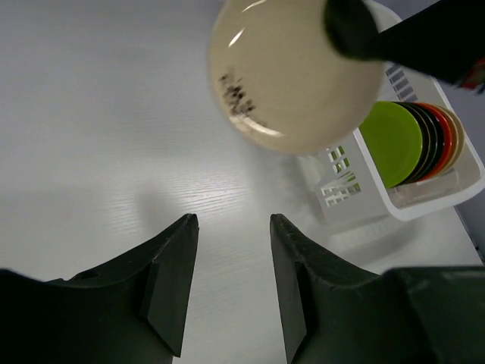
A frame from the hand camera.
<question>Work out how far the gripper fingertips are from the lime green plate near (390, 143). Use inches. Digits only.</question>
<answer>16.3</answer>
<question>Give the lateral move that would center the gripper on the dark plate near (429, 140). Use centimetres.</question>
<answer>right 29.4</answer>
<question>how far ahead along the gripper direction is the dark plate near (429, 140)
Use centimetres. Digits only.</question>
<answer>26.0</answer>
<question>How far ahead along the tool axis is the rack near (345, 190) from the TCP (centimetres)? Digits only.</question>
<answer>18.5</answer>
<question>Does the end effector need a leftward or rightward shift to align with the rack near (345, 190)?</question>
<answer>right</answer>
